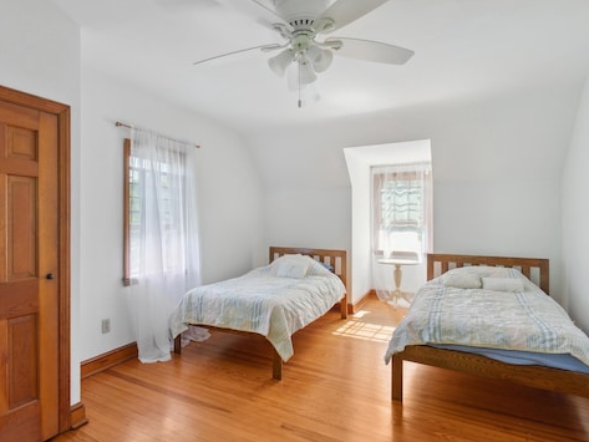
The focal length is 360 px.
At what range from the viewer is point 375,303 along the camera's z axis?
551 cm

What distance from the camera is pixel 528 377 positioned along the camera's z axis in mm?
2370

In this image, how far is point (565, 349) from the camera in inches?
90.5

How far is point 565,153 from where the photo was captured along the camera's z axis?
404 centimetres

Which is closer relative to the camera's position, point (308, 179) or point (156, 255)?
point (156, 255)

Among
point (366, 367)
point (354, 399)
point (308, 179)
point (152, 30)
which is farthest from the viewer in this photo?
point (308, 179)

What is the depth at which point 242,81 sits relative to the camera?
3.07 meters

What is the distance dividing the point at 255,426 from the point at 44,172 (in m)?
1.97

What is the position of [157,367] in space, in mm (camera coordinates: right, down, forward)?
(-1188, 1267, 2979)

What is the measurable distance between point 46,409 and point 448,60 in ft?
11.4

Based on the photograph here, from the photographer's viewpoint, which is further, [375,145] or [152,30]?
[375,145]

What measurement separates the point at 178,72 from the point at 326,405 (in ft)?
9.01

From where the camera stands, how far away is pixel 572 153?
387cm

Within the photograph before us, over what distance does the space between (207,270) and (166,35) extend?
266cm

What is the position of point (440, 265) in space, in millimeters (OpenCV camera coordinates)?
(1819, 573, 4817)

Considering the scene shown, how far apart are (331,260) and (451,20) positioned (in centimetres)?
328

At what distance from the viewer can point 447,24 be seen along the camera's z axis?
2246 mm

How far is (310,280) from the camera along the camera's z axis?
4.12m

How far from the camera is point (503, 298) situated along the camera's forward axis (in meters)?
3.44

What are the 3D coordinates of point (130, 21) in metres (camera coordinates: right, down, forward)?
(-1.00, -1.21, 2.10)

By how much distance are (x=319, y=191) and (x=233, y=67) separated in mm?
2636

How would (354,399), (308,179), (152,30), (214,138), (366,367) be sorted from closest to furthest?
(152,30)
(354,399)
(366,367)
(214,138)
(308,179)

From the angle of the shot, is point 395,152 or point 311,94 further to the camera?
point 395,152
